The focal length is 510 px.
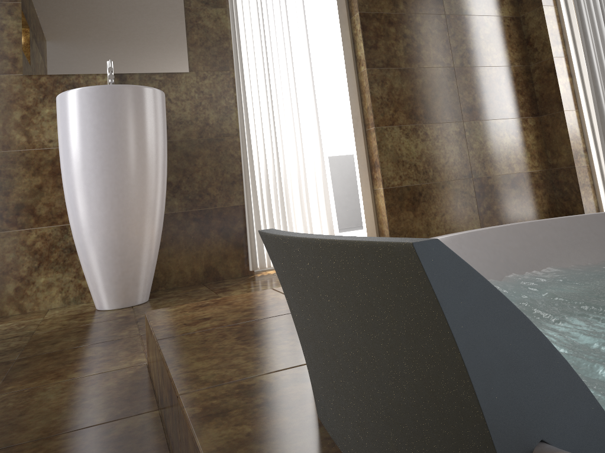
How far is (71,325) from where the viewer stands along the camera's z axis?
1.96 metres

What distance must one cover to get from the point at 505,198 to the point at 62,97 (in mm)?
2600

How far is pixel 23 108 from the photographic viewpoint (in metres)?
2.31

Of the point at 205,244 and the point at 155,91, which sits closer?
the point at 155,91

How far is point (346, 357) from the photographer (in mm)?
445

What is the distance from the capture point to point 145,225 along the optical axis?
7.08ft

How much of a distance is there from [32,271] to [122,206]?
608mm

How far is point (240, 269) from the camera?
2685 mm

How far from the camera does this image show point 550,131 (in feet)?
10.9

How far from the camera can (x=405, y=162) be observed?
3.02 metres

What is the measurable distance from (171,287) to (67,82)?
1102 mm

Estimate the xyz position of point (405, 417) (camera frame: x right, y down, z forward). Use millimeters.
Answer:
(71, 126, 387)

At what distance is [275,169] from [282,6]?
36.7 inches

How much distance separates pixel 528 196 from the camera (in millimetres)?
3332

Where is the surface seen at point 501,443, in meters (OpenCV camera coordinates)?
(0.11, 0.12, 0.32)

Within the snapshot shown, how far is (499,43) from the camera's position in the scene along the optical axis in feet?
10.7

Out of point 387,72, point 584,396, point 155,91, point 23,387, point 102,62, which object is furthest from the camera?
point 387,72

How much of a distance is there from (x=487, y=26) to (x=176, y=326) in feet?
9.81

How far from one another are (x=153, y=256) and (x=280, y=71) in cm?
118

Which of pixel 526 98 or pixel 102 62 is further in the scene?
pixel 526 98

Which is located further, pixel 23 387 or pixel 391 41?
pixel 391 41

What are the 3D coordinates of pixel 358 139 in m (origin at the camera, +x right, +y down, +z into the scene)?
(0.33, -0.52, 3.02)

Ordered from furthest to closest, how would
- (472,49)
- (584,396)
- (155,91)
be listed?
1. (472,49)
2. (155,91)
3. (584,396)
